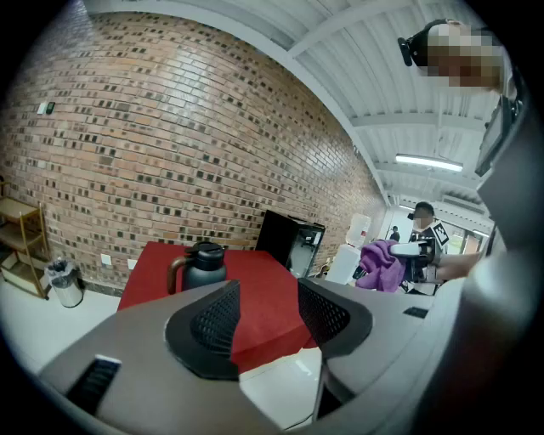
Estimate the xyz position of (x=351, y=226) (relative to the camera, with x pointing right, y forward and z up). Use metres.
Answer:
(1.137, 1.551, -0.184)

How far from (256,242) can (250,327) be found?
907mm

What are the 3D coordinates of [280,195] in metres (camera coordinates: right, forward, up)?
(0.122, 1.239, 0.167)

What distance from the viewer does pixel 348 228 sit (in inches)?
95.10

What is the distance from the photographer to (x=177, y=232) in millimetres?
824

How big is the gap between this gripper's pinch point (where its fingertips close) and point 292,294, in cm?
57.2

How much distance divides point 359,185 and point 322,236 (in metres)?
1.957

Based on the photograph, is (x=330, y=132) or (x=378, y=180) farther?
(x=378, y=180)

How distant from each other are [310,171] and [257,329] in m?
1.448

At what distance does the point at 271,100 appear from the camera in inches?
36.04

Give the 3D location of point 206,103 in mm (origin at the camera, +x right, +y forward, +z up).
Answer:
(-426, 687, 775)

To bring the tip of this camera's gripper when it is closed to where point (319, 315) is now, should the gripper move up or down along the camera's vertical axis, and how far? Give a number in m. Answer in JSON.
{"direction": "down", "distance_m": 0.021}

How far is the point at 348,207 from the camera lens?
2.188 metres

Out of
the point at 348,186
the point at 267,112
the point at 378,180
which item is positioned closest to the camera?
the point at 267,112

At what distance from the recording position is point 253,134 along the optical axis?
937 mm

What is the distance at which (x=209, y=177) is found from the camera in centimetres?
85.9

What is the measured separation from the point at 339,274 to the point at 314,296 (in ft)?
6.074

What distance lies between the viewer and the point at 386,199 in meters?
4.114

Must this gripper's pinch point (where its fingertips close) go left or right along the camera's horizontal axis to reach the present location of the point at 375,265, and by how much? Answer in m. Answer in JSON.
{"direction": "right", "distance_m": 0.250}

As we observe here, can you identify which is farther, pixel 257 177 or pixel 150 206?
pixel 257 177

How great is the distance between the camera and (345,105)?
4.988 ft

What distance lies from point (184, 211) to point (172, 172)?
277mm

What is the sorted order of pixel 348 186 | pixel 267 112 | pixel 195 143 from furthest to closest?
pixel 348 186 → pixel 267 112 → pixel 195 143

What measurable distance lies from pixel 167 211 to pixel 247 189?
62.9cm

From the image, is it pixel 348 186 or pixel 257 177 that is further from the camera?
pixel 348 186

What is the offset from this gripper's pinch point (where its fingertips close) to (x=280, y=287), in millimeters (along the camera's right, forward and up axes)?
(55, 475, -321)

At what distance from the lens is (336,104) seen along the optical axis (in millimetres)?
1330
